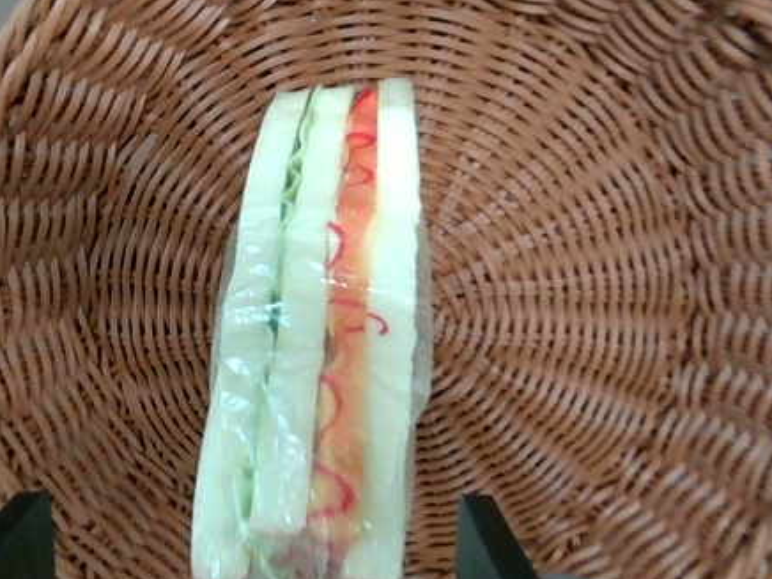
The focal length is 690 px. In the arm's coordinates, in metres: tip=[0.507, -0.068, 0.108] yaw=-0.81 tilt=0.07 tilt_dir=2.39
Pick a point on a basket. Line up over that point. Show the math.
Basket: pixel (647, 151)
Spot straight below the gripper: (260, 505)
Error right in the picture ≈ 0.122 m
Error up in the picture ≈ 0.084 m
Picture right, in the arm's axes = (cos(yaw), sin(yaw)) = (cos(-0.81), sin(-0.81)) = (0.689, -0.724)
Picture up, in the arm's axes = (-sin(yaw), cos(yaw)) = (0.724, 0.689)
Move = error right × picture right + error up × picture up = 0.122 × (0.689, -0.724) + 0.084 × (0.724, 0.689) = (0.145, -0.030) m
Target = tip + move = (0.507, -0.068) + (0.145, -0.030) = (0.652, -0.098) m
Length of the move = √(0.145² + (-0.030)²) = 0.148 m
Lined up before moving (within 0.02 m)? 0.148 ≥ 0.02, so no
